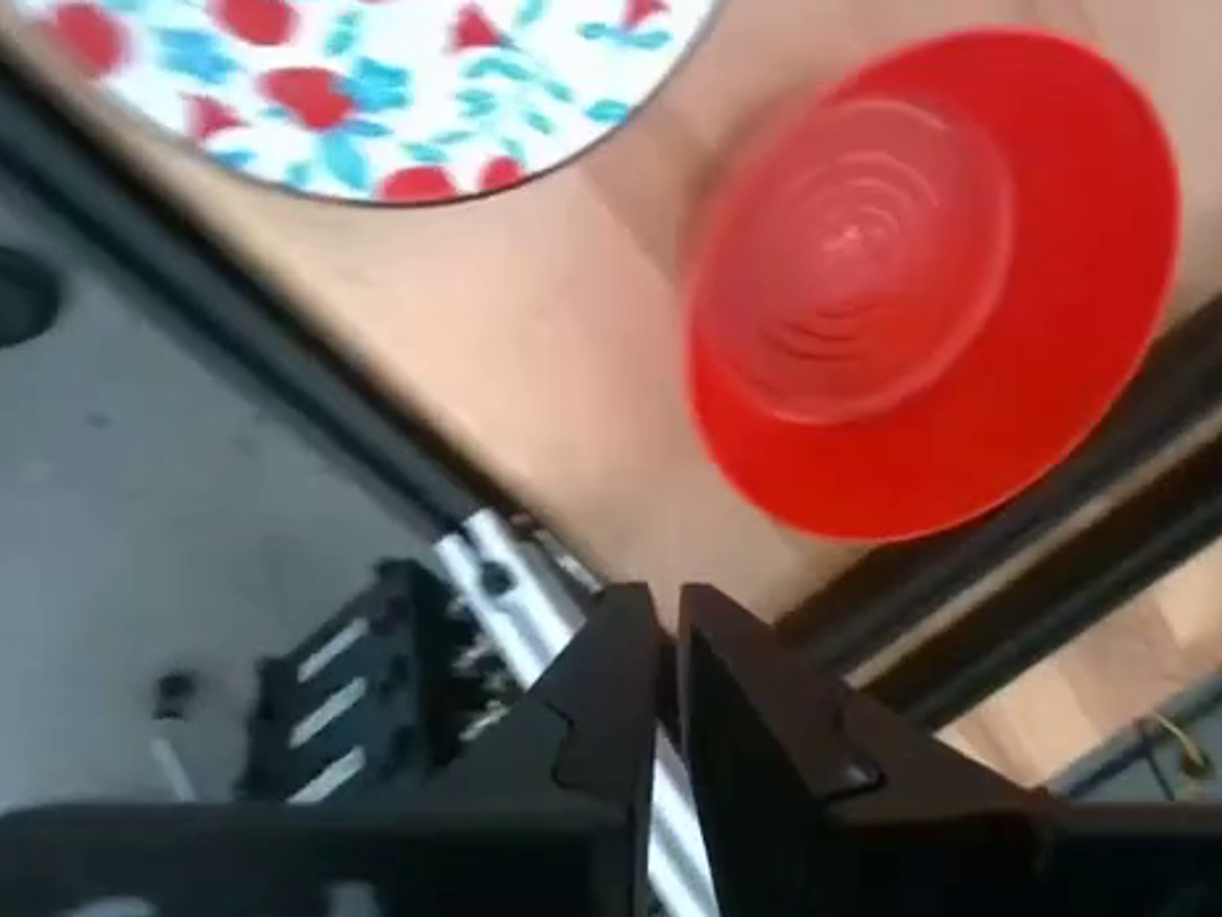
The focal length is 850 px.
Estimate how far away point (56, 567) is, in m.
1.008
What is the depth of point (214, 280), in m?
0.199
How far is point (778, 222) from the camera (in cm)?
21.0
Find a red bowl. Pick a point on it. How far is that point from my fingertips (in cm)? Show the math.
Where the fingertips would meet: at (683, 618), depth ≈ 10.9 cm
Red bowl: at (920, 277), depth ≈ 22.4 cm
Forward = object depth − fingertip depth = 22.4 − 10.9 = 11.5 cm
Right of the fingertips ≈ 7.4 cm
Down from the fingertips ≈ -7.0 cm
Straight-line distance = √(forward² + right² + down²) = √(11.5² + 7.4² + (-7.0)²) = 15.4 cm
